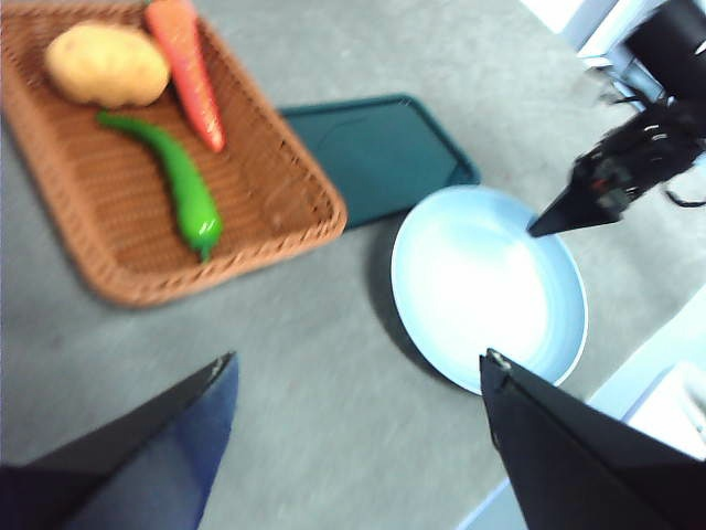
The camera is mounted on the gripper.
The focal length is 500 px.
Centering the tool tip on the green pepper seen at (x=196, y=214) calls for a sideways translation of 12.1 cm to the left.
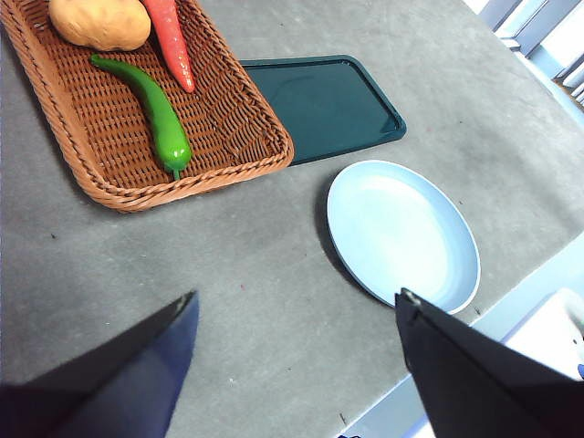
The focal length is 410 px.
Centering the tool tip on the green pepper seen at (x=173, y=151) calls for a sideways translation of 11.1 cm to the left.
